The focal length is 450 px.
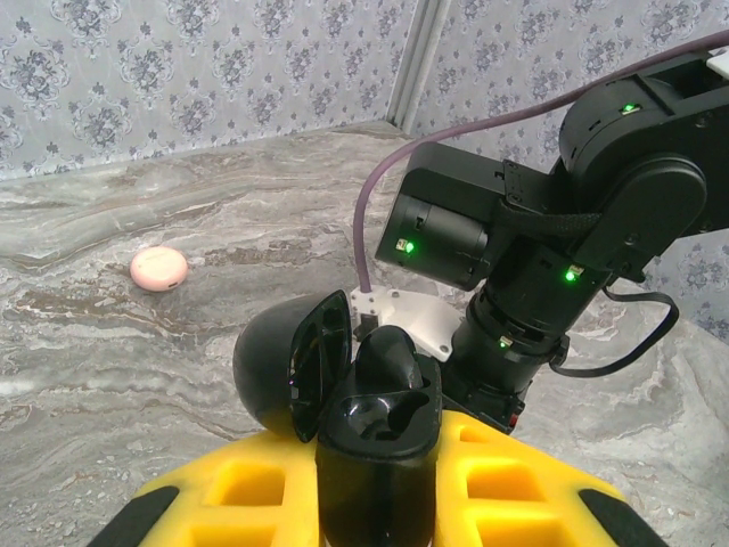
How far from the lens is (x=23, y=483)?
27.5 centimetres

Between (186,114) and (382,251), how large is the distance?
0.461 metres

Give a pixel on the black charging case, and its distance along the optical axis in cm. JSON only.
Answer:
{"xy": [376, 501], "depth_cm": 6.1}

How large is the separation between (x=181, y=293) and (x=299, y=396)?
1.269 feet

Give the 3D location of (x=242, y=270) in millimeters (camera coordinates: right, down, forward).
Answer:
(-123, -3, 458)

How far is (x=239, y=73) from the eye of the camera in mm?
601

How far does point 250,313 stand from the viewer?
16.49 inches

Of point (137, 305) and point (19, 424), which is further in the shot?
point (137, 305)

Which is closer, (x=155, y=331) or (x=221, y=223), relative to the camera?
(x=155, y=331)

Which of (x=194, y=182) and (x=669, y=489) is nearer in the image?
(x=669, y=489)

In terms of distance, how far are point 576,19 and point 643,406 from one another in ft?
1.734

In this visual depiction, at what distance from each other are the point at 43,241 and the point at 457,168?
405 mm

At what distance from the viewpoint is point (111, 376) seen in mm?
340

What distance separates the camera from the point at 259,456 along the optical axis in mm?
65

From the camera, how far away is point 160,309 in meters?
0.398

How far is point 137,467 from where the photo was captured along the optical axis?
297 millimetres

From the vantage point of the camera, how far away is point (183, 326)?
39.1 cm

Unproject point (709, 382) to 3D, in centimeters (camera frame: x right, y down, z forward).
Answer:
(39.7, 12.4, 50.6)
